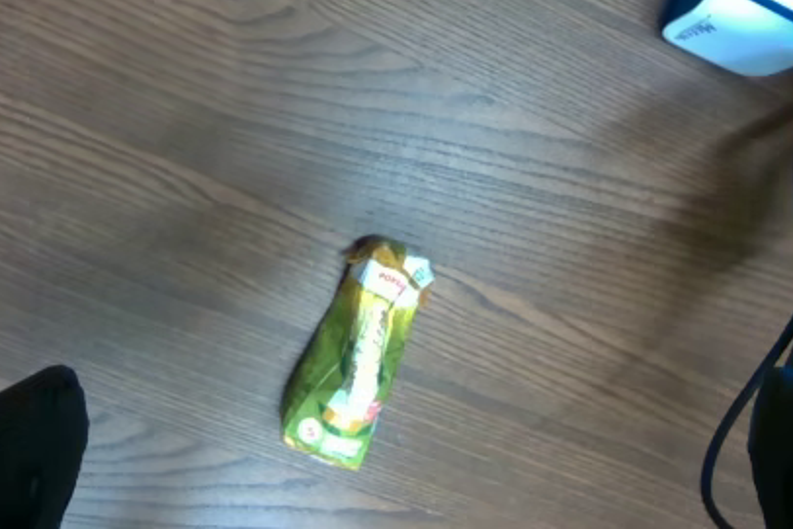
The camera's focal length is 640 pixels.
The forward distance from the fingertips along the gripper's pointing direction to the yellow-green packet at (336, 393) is 8.4 inches.
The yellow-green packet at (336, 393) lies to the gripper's left.
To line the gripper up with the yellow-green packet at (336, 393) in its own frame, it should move 1.7 inches left and 8.2 inches down.
